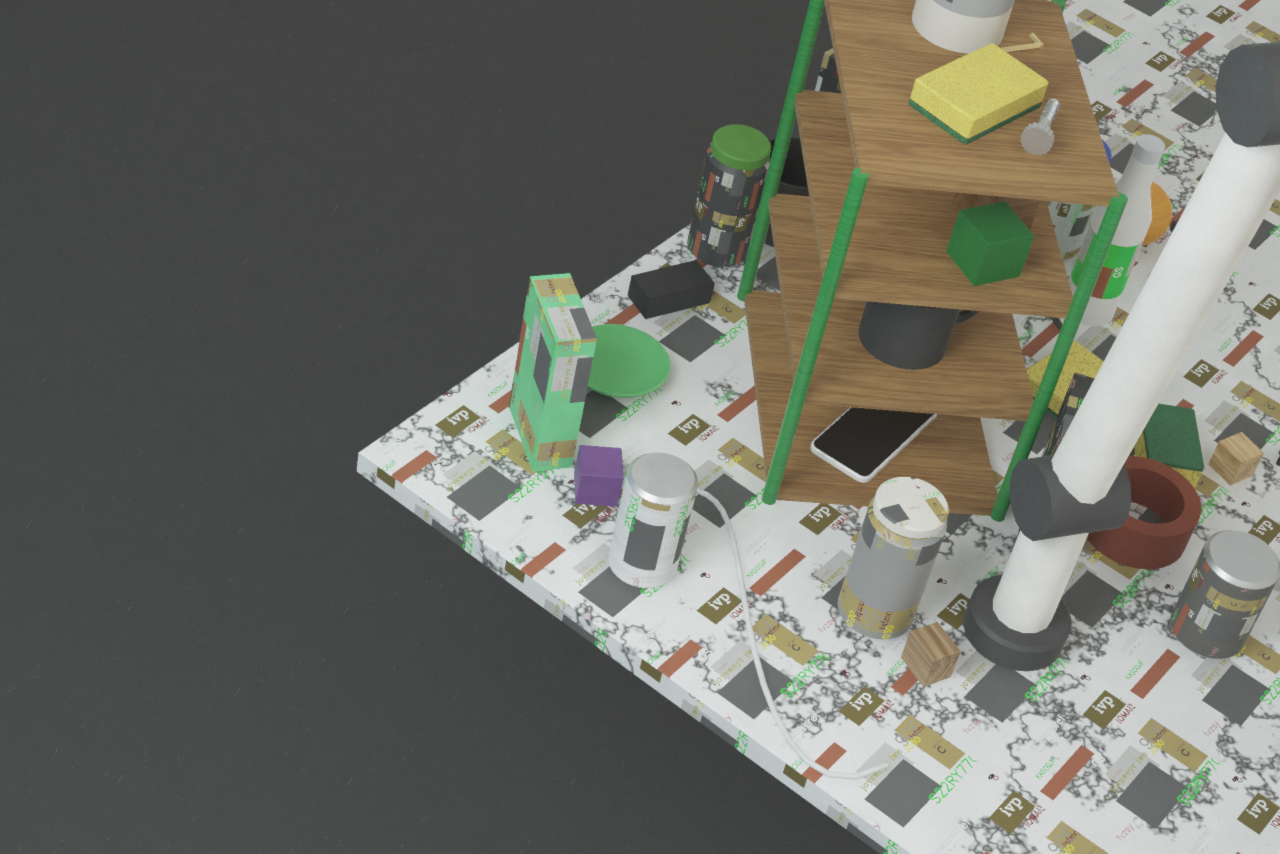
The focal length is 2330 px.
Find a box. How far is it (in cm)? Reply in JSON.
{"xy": [551, 371], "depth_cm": 217.7}
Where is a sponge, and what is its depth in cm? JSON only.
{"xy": [1173, 441], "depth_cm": 239.7}
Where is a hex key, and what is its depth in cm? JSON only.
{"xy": [1027, 46], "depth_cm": 218.7}
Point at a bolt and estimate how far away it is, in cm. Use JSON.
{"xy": [1041, 131], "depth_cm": 205.4}
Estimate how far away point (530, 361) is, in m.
2.24
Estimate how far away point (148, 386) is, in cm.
316.1
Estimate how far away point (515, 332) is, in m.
3.35
